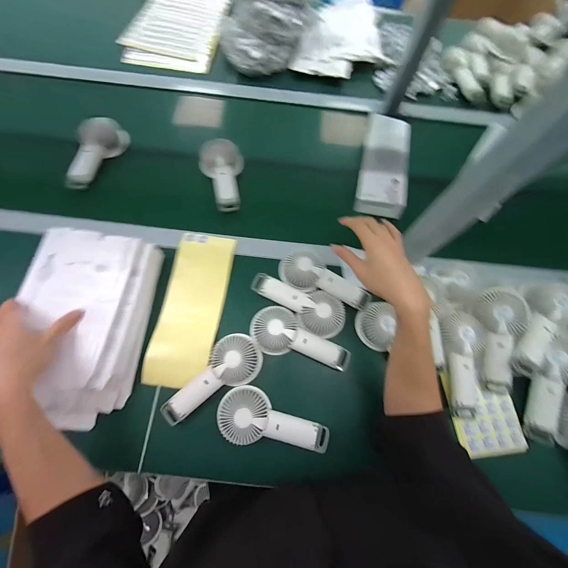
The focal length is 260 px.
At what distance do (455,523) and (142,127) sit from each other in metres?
1.109

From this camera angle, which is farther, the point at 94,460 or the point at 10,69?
the point at 10,69

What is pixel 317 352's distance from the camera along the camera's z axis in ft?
1.520

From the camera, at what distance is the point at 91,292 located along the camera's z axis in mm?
445

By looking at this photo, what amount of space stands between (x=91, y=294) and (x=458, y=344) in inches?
25.04

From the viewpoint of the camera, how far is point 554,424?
429 mm

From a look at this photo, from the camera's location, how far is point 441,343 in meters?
0.466

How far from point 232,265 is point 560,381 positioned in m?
0.600

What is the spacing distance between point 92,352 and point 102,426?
0.148 meters

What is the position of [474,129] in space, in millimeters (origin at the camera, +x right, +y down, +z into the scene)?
(398, -322, 547)

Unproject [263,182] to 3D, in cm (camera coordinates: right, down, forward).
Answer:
(-5.2, -25.4, 65.5)

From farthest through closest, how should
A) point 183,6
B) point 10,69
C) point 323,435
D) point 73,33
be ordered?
1. point 183,6
2. point 73,33
3. point 10,69
4. point 323,435

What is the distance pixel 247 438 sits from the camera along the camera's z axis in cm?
41.0

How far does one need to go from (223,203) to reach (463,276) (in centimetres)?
50.3

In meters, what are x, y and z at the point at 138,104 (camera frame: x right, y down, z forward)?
(-0.409, -0.506, 0.738)

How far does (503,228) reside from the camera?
0.466 metres

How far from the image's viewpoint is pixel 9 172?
56.0cm

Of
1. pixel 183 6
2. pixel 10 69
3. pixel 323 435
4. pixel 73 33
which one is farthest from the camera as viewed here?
pixel 183 6

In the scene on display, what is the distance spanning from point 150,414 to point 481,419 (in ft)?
1.839

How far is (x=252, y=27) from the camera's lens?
643mm

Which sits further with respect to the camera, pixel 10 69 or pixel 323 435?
pixel 10 69

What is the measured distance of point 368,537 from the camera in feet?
1.315

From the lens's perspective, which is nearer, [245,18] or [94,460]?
[94,460]
